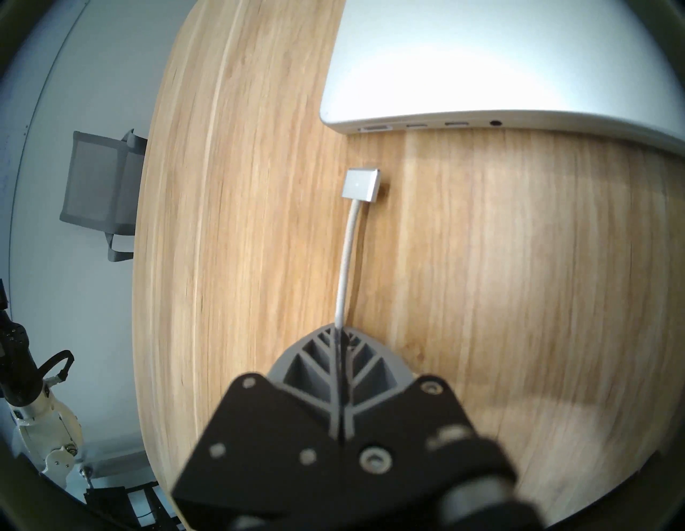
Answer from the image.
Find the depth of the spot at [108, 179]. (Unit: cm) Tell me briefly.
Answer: The spot at [108, 179] sits 111 centimeters from the camera.
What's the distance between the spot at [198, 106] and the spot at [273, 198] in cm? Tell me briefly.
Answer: The distance from the spot at [198, 106] to the spot at [273, 198] is 20 centimeters.
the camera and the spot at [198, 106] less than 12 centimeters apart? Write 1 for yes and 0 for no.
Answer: 0
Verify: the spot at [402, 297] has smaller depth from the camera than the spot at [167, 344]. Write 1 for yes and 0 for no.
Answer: 1
